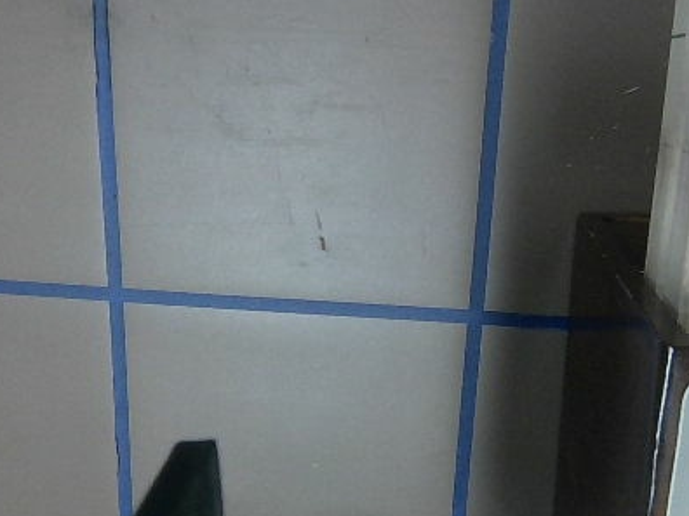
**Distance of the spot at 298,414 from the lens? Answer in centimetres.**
56.0

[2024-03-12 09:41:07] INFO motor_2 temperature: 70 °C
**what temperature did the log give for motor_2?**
70 °C

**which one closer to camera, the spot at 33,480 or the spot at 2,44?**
spot at 2,44

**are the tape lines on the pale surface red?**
no, they're blue

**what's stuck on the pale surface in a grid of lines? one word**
tape

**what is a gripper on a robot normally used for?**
grabbing and holding things

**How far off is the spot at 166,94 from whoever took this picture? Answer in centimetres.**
50.8

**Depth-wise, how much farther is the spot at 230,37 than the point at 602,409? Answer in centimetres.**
8.9

